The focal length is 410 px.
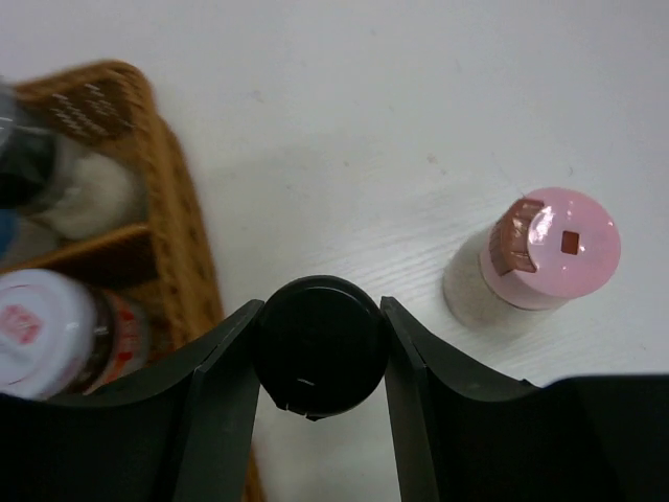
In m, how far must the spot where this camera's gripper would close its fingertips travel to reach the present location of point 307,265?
0.13

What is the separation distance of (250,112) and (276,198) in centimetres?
7.7

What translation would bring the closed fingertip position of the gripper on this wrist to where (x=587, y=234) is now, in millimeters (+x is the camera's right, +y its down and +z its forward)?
(104, -27, 12)

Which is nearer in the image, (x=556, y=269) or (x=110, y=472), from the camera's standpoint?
(x=110, y=472)

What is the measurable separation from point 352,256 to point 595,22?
25.9cm

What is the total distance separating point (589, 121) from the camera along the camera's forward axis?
0.29 meters

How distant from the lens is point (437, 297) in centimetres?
26.7

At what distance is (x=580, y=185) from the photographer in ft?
0.91

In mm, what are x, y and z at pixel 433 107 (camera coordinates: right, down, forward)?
(72, -109, 303)

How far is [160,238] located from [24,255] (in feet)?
0.36

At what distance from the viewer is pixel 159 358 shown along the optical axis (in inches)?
9.80

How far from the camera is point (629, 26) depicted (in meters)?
0.30

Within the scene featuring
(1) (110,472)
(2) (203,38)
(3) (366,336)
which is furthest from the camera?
(2) (203,38)

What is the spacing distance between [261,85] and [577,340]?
0.947 ft

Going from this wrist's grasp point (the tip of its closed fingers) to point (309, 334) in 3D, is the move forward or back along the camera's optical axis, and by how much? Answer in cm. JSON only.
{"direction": "back", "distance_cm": 3.2}

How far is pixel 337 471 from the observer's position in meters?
0.25

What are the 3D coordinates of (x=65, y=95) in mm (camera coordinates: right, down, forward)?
(-183, -107, 273)

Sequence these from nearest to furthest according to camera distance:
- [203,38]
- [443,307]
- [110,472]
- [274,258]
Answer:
[110,472], [443,307], [274,258], [203,38]

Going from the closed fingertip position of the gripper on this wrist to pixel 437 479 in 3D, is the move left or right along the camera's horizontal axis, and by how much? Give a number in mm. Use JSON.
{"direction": "right", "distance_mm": 21}

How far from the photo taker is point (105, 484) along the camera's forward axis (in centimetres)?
5.3

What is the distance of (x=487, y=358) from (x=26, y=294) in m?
0.25

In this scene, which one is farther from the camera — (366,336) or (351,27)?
(351,27)

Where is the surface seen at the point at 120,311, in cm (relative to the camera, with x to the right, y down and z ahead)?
(-11.2, 2.9, 21.2)

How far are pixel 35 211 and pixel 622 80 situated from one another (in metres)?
0.39

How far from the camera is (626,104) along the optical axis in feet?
0.95

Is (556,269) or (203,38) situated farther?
(203,38)

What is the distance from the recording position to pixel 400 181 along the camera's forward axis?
29.1 centimetres
